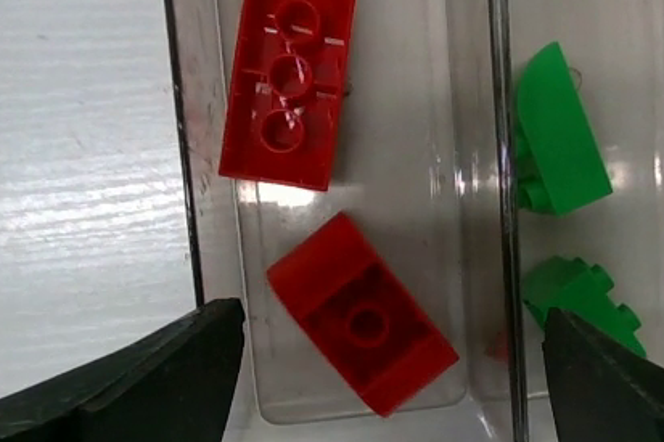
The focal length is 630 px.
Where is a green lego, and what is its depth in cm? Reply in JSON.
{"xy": [560, 164], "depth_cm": 18.3}
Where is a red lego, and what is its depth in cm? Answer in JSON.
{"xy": [335, 285], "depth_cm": 18.9}
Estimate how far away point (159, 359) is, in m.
0.106
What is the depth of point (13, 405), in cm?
8.5
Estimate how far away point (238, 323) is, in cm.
15.3
